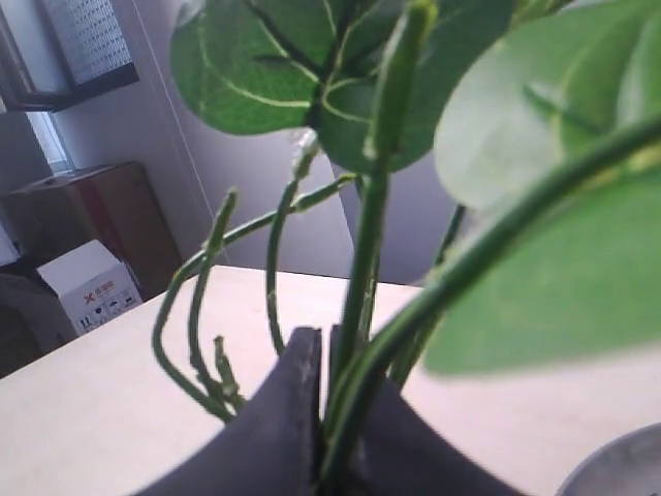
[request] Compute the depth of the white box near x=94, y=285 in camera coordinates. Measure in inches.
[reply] 70.3 in
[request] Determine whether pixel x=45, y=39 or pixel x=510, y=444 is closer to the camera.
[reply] pixel x=510, y=444
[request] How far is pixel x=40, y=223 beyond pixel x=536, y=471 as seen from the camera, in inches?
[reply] 68.9 in
